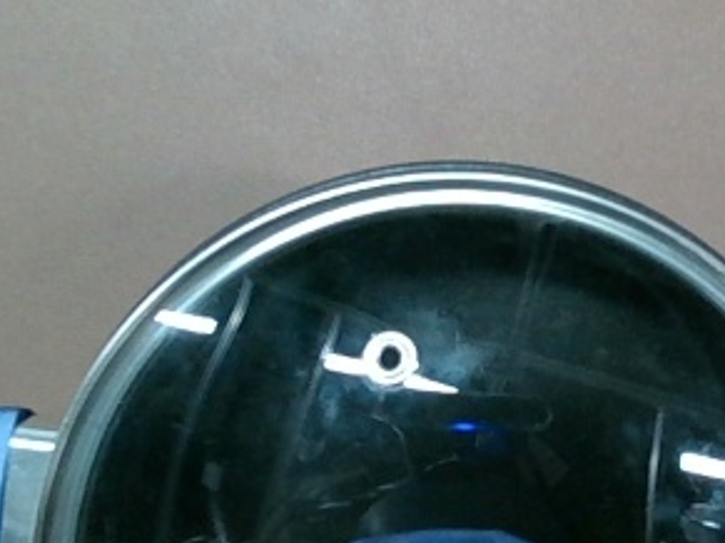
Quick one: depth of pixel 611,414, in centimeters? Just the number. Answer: 17.9
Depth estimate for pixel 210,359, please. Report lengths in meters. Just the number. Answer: 0.191
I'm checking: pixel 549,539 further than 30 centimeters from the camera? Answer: Nope
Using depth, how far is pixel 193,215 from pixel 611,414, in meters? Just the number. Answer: 0.148
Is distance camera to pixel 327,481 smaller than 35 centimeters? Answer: Yep
